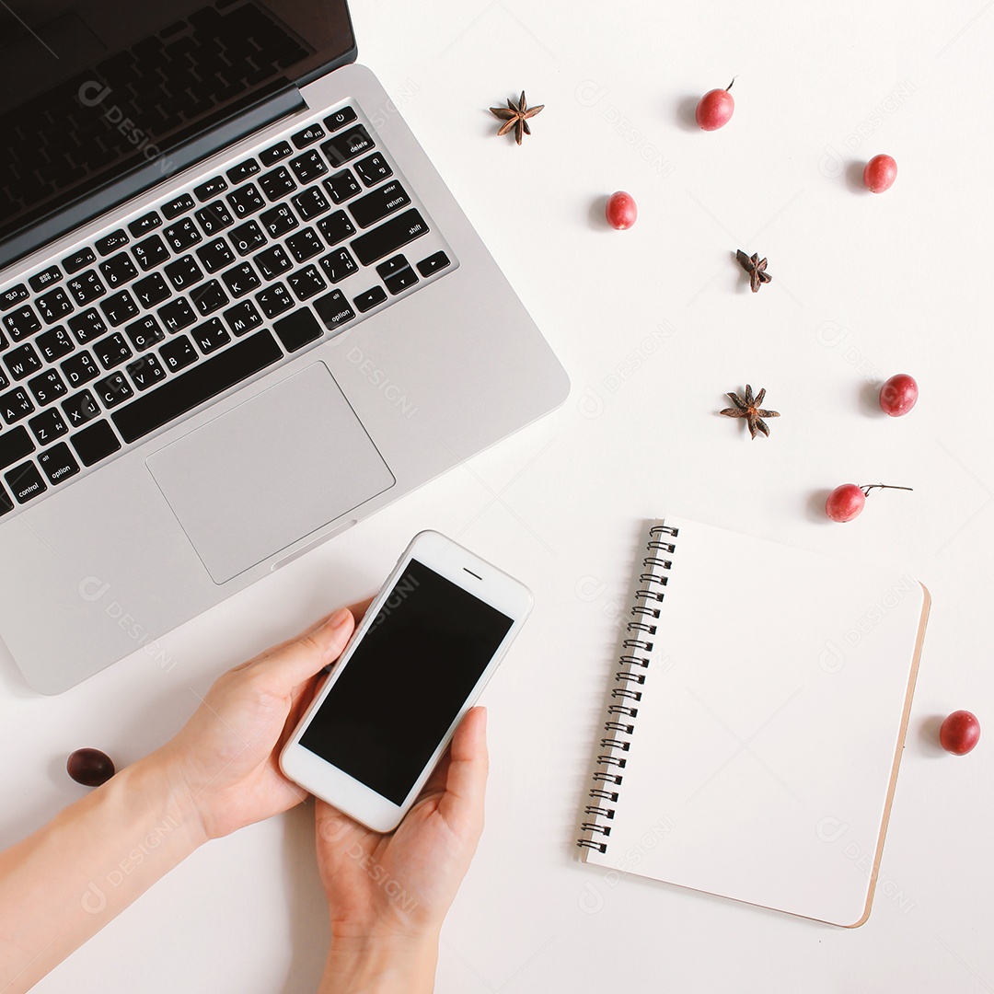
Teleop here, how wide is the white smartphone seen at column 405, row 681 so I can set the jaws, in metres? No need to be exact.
approx. 0.07 m
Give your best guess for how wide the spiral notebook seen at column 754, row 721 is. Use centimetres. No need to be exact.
approx. 15 cm
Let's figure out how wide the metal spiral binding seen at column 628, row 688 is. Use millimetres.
approx. 14 mm
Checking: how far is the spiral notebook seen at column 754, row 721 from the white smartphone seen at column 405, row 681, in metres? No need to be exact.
approx. 0.18 m
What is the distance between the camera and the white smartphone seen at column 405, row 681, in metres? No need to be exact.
approx. 0.56 m
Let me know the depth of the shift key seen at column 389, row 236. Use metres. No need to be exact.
approx. 0.55 m
